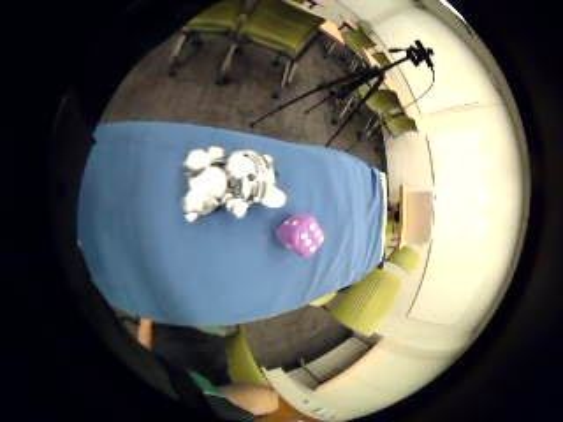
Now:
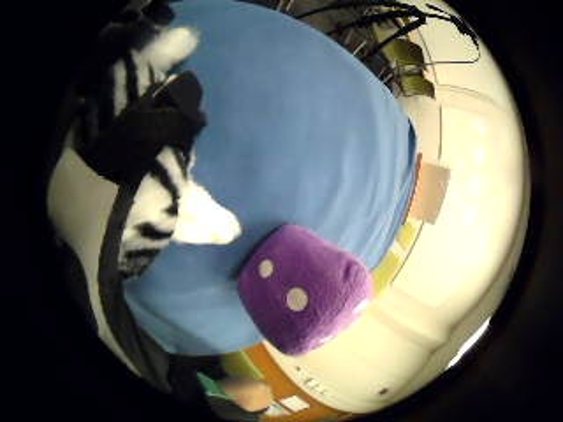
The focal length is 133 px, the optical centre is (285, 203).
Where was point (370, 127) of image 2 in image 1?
[322, 187]
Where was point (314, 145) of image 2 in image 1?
[297, 198]
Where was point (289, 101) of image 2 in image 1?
[289, 187]
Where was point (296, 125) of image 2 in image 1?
[291, 193]
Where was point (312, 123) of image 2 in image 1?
[296, 192]
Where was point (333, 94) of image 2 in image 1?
[303, 181]
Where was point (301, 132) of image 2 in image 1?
[293, 195]
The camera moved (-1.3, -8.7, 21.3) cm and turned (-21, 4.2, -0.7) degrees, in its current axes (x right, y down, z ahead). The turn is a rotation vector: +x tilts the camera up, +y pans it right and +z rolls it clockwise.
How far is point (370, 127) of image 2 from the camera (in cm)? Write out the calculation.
Match in image 1: (322, 187)
Lens distortion: too large to triangulate
Estimated depth ≈ 11.5 cm
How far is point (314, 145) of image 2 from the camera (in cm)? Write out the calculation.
Match in image 1: (297, 198)
Lens distortion: small
With the camera's turn undone = (297, 198) rotated by (21, -4.2, 0.7) degrees = (288, 146)
Disparity in x = 288 - 314 = -26 px
Pixels from centre = 288 - 285 = 3 px
Depth = (focal length * move right - pixels from centre * move ahead) / disparity = (133 * (-1.3) - 3 * 21.3) / (-26) = (-172.9 - 63.9) / (-26) = -236.8 / (-26) = 9.1 cm
